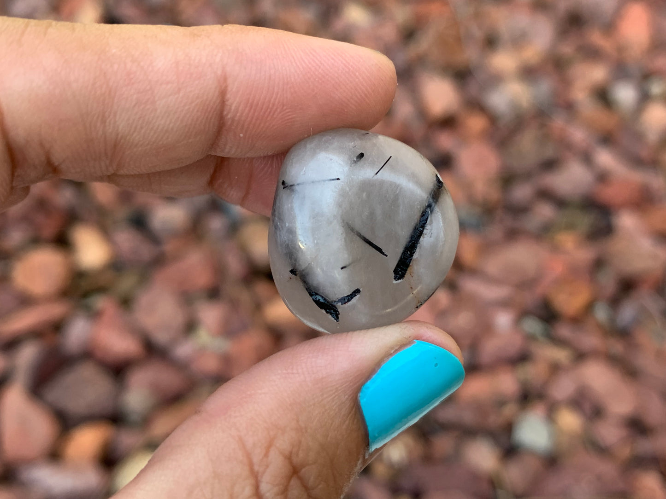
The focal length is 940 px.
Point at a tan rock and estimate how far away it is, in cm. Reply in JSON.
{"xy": [42, 272], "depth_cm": 36.5}
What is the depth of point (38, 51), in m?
0.260
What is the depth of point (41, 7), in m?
0.423
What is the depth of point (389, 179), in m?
0.260
